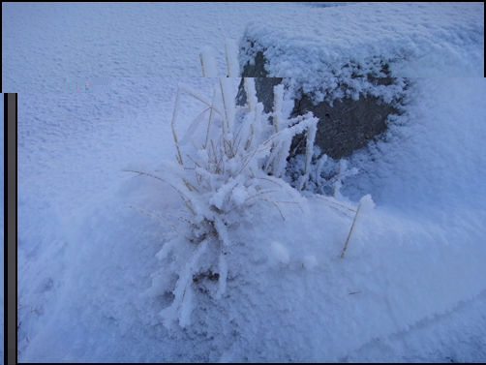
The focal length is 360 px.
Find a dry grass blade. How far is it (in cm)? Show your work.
Location: (350, 231)
Endpoints: (341, 258), (360, 203)
Span in pixels = sqrt((360 - 341)**2 + (258 - 203)**2) = 58 px
Actual span ~ 9.6 cm
Depth = focal length * actual span / span in pixels = 360 * 9.6 / 58 = 59.6 cm
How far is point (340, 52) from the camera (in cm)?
87.9
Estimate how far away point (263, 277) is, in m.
0.588
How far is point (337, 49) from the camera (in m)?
0.885
